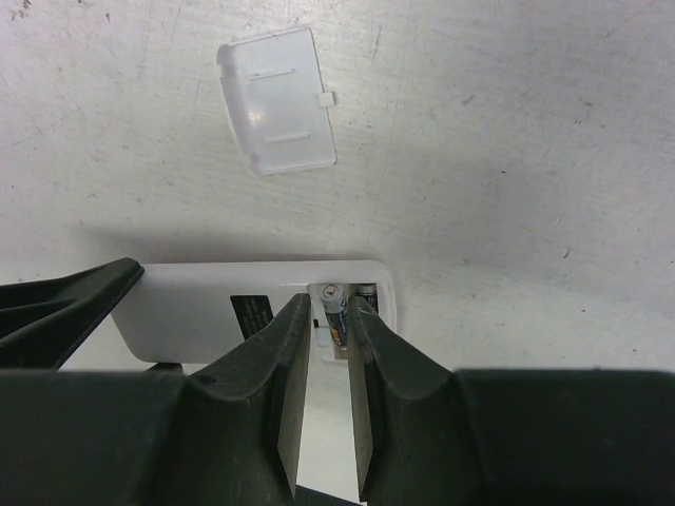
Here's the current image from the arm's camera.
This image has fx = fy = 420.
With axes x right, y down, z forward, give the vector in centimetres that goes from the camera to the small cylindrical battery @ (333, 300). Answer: (-0.1, 2.0, 16.5)
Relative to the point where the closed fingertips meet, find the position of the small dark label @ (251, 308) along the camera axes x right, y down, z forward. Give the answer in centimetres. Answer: (-3.3, 0.5, 2.8)
